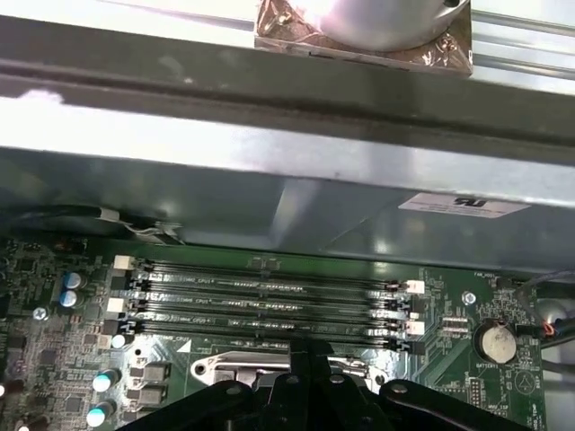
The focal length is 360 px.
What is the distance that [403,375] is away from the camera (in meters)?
0.190

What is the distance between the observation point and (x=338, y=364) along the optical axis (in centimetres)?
18.4

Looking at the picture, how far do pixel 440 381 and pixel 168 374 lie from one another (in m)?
0.144

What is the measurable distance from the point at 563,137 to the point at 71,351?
20.8cm

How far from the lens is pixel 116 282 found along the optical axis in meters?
0.168

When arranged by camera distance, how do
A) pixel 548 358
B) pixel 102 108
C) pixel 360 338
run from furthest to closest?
pixel 548 358, pixel 360 338, pixel 102 108

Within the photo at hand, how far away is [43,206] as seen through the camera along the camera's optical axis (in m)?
0.133

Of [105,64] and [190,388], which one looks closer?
[105,64]

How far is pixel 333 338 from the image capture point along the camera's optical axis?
0.189m

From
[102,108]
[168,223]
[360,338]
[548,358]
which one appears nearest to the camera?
[102,108]

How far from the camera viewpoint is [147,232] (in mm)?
173

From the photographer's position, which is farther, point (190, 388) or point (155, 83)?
point (190, 388)

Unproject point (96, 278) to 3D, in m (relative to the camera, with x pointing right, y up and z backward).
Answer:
(-0.098, -0.031, -0.184)

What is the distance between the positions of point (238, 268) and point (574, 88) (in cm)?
28.9

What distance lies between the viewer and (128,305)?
0.558ft

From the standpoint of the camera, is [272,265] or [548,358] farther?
[548,358]

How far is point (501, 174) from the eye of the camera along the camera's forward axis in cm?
5.3

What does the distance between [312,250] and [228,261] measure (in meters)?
0.045

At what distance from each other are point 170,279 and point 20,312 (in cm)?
7.5

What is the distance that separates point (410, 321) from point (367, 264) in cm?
3.6

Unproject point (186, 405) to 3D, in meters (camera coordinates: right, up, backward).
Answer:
(-0.027, -0.051, -0.098)

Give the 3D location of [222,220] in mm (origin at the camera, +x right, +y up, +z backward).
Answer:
(-26, 0, -149)

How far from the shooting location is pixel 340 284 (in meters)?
0.196
